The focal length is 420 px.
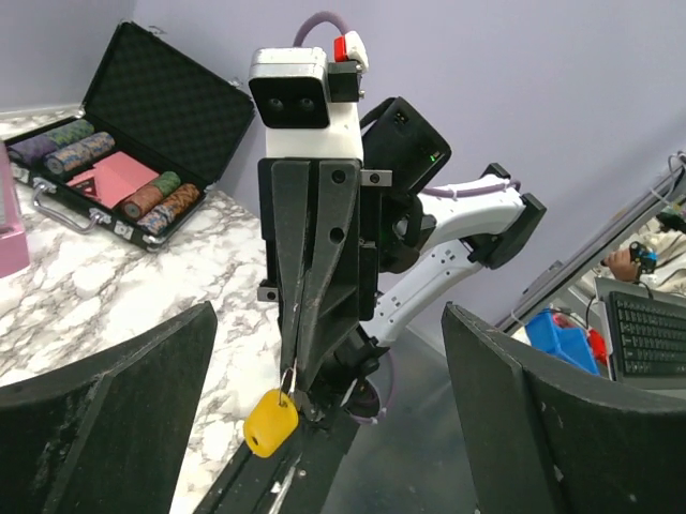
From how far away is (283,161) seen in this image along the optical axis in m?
0.238

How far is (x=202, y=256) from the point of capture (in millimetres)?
787

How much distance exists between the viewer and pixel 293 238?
0.758ft

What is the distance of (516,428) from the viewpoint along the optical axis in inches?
3.47

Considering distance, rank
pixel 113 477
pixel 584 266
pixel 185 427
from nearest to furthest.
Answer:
1. pixel 113 477
2. pixel 185 427
3. pixel 584 266

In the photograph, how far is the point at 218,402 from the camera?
1.980 ft

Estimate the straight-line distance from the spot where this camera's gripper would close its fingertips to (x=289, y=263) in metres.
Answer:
0.082

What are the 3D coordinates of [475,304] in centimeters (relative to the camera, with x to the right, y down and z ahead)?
(28.2, 9.3, 91.4)

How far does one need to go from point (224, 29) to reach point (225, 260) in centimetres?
46.8

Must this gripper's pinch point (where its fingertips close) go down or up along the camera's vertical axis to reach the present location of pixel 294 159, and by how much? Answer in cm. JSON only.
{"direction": "up", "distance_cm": 8.0}

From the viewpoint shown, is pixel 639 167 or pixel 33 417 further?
pixel 639 167

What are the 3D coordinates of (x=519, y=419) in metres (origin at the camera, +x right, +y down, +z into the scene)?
(0.036, 0.033, 0.087)

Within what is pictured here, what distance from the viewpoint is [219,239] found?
2.776 feet

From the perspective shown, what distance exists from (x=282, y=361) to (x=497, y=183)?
0.401m

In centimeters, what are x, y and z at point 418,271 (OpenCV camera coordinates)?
(10.7, 1.4, 62.1)

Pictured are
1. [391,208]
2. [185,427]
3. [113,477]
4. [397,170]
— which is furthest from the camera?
[391,208]

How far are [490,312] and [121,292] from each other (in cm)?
71.4

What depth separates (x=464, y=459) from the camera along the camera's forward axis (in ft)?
2.526

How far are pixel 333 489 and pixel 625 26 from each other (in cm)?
81.8

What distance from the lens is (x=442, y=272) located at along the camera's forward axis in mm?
600

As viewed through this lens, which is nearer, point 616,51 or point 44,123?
point 616,51

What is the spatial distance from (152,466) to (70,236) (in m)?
0.693

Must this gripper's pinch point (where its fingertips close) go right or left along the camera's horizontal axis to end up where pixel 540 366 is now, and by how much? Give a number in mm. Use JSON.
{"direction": "right", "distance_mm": 49}

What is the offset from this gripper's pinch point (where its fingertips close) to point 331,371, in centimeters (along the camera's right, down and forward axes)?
(-1.7, 16.3, 55.0)

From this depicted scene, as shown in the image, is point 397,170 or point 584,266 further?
point 584,266

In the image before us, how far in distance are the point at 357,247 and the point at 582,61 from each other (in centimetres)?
64.2

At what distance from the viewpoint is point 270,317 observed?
770 mm
